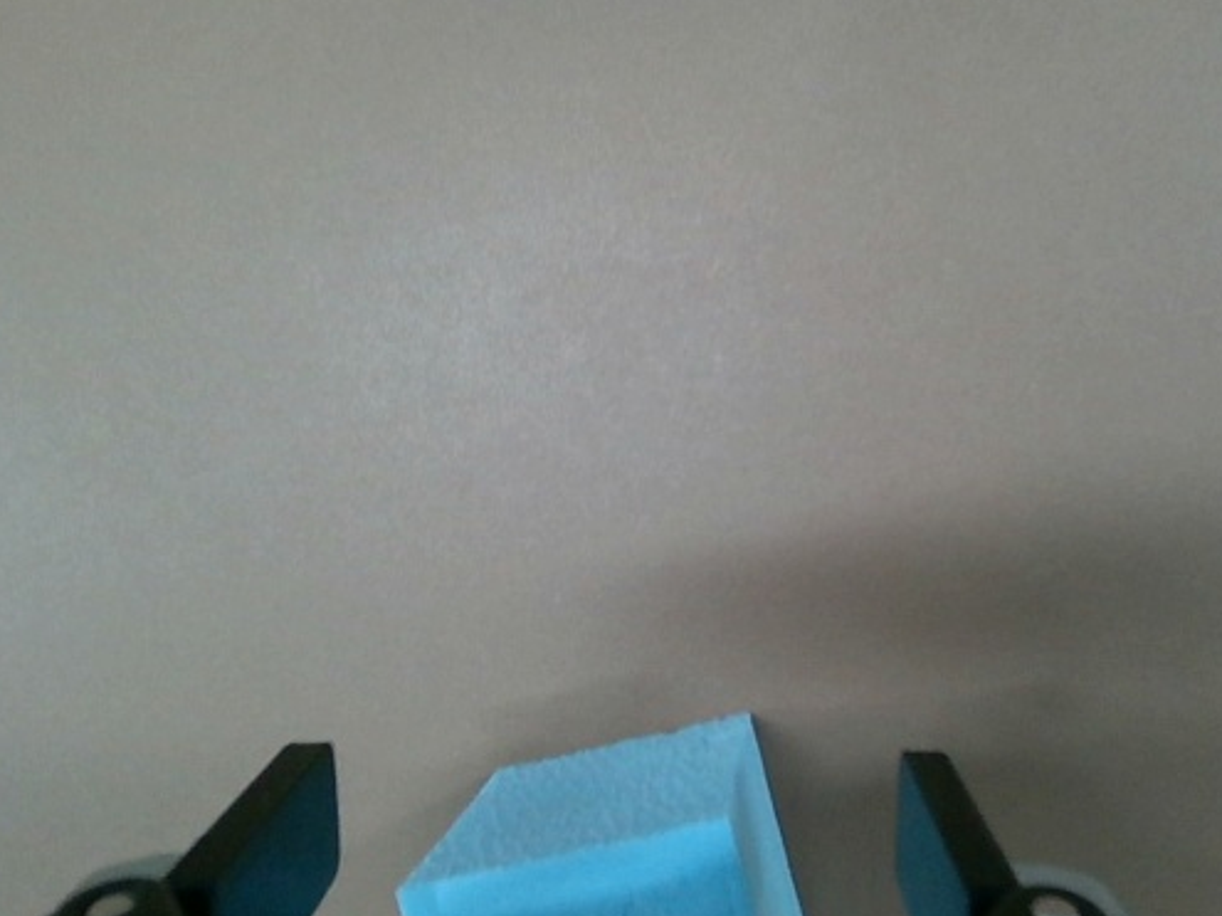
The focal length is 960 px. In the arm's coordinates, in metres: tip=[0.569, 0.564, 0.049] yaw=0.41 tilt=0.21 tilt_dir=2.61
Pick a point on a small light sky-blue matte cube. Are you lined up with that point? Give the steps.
Small light sky-blue matte cube: pixel (611, 875)
Where the gripper would land: (666, 702)
Gap right in the image ≈ 0.000 m
Gap up in the image ≈ -0.012 m
Image right, in the arm's axes = (cos(yaw), sin(yaw)) = (cos(0.41), sin(0.41)) = (0.917, 0.399)
Image up, in the arm's axes = (-sin(yaw), cos(yaw)) = (-0.399, 0.917)
Move = gap right · image right + gap up · image up = 0.000 · (0.917, 0.399) + (-0.012) · (-0.399, 0.917) = (0.005, -0.011) m
Target = tip + move = (0.569, 0.564) + (0.005, -0.011) = (0.574, 0.553) m
Length of the move = √(0.005² + (-0.011)²) = 0.012 m
Lined up (within 0.02 m)? 0.012 < 0.02, so yes
